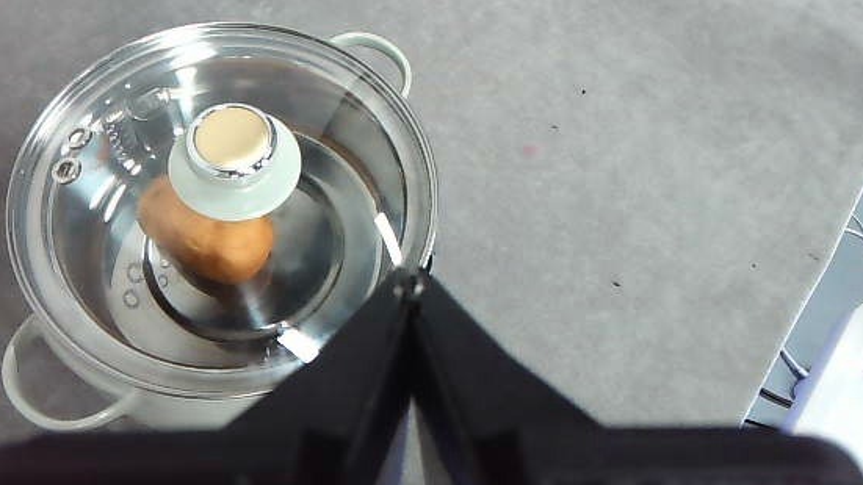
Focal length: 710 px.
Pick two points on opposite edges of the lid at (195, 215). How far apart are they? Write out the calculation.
Physical span ≈ 23.9 cm
Edges: (57, 333), (370, 68)
Span in pixels = √((370 − 57)² + (333 − 68)²) = 410 px
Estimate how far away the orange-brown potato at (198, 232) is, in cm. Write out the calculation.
Physical span ≈ 8.9 cm
Edges: (139, 209), (267, 259)
Span in pixels = √((267 − 139)² + (259 − 209)²) = 137 px
Depth = focal length × physical span / span in pixels = 710 × 8.9 / 137 = 46.1 cm
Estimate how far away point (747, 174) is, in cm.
63.7
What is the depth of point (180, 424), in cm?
40.6
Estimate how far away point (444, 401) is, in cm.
8.8
